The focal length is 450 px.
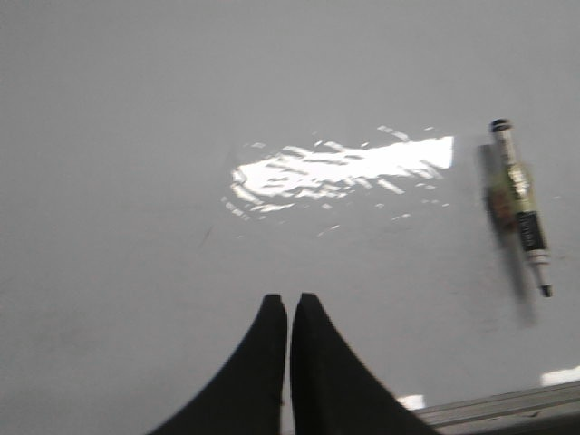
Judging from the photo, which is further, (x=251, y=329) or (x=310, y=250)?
(x=310, y=250)

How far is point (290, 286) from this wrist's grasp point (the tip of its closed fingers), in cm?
17.8

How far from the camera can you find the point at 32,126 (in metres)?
0.328

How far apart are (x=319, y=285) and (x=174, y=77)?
0.201m

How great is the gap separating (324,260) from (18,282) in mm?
194

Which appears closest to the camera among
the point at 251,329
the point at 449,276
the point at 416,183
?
the point at 251,329

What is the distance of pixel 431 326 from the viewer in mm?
288

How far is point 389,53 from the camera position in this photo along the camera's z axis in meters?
0.387

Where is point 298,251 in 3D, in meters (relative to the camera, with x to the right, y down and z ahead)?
(0.006, 0.035, 0.304)

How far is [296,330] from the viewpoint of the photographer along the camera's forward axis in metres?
0.097

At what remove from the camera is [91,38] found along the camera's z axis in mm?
369

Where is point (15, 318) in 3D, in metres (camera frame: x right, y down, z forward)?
(-0.165, 0.072, 0.271)

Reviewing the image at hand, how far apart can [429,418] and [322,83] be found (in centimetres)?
25.2

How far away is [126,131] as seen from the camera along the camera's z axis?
33.3cm

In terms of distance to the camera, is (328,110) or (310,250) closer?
(310,250)

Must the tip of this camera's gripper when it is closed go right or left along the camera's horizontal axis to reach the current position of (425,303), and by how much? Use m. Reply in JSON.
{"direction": "right", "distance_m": 0.089}

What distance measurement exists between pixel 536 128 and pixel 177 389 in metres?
0.330

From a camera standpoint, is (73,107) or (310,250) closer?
(310,250)

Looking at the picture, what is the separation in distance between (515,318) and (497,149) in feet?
0.401

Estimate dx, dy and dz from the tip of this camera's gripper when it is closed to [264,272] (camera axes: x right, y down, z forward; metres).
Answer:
(-0.017, 0.015, 0.179)

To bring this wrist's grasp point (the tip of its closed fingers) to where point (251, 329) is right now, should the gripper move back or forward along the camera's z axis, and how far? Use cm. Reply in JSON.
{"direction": "back", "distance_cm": 2.3}

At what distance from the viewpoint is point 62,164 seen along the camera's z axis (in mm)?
317

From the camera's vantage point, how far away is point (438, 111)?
0.364 metres

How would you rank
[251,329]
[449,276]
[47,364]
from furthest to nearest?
[449,276], [47,364], [251,329]

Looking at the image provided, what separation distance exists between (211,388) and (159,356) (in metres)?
0.216

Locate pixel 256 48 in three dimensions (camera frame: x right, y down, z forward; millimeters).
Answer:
(-29, -127, 378)

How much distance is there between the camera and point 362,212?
32.0 cm
